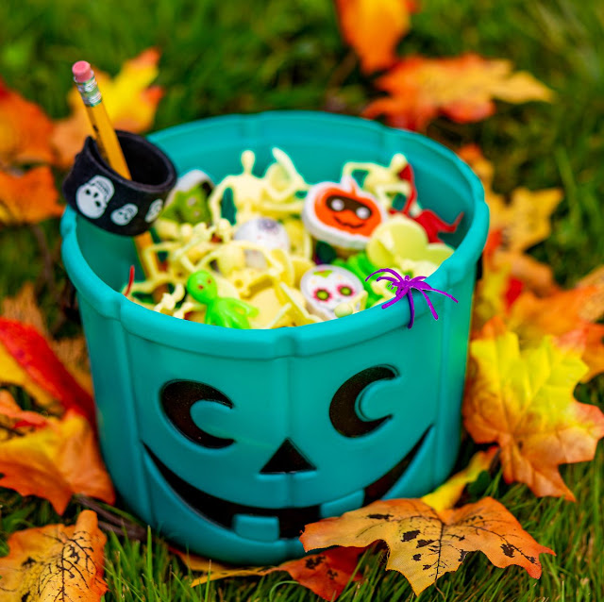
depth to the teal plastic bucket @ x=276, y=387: 557mm
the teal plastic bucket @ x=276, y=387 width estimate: 232mm
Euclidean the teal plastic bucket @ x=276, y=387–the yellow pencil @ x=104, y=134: 158mm
